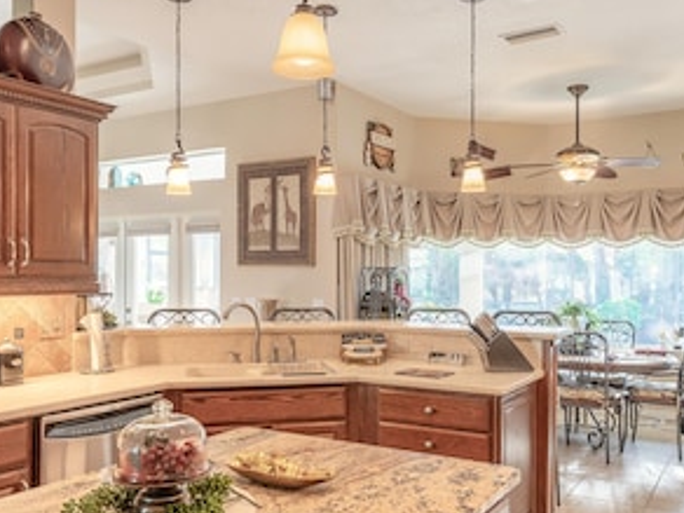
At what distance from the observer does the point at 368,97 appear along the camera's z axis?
624cm

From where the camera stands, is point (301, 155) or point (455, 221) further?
point (455, 221)

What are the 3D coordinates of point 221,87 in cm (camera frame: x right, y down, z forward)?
(-109, -153, 604)

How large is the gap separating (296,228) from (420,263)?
6.72 ft

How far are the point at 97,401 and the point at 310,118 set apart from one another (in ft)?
11.5

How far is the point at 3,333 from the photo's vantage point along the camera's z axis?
3.34m

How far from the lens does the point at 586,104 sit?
6390 millimetres

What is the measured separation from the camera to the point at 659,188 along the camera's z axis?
6.50 metres

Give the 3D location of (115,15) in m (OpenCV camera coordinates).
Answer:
(-1.48, -1.58, 4.37)

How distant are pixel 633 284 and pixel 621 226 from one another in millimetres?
694

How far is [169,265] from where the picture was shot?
703 cm

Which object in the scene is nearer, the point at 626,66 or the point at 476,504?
the point at 476,504

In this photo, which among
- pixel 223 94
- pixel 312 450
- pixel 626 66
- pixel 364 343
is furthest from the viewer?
pixel 223 94

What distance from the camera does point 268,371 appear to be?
3680 millimetres

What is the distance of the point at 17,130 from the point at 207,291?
3.85 metres

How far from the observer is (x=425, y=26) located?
14.6ft

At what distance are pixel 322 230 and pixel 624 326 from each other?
11.2 feet

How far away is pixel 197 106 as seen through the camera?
656cm

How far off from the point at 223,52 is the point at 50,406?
3.17 meters

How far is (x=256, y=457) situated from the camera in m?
1.72

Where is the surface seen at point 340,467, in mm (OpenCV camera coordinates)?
(-1, 599, 1829)

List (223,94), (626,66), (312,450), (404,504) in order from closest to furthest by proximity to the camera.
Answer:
(404,504) < (312,450) < (626,66) < (223,94)

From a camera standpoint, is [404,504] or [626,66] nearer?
[404,504]
